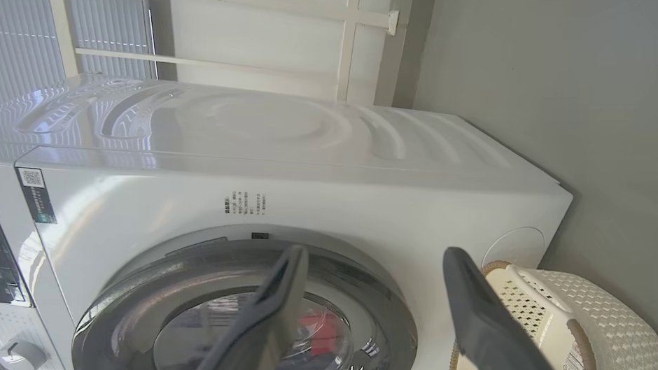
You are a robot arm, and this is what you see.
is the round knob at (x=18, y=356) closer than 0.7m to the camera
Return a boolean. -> true
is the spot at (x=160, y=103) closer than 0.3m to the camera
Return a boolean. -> false
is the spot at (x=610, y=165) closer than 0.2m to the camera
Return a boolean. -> false
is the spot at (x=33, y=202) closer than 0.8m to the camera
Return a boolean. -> true
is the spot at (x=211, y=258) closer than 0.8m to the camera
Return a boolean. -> true
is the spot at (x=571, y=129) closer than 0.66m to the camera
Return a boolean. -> true
